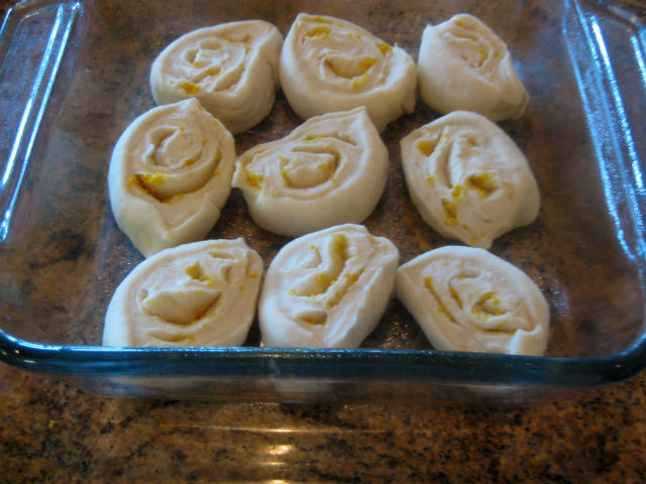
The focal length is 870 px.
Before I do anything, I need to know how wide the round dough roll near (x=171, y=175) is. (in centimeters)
Around 4.8 cm, I'd say.
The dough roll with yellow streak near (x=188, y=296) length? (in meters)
Somewhere around 0.057 m.
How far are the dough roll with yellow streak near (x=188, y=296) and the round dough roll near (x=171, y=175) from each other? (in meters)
Straight line: 0.057 m.
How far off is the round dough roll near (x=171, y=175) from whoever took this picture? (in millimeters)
336 mm.
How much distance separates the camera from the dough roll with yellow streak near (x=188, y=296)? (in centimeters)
Approximately 30.3 cm.
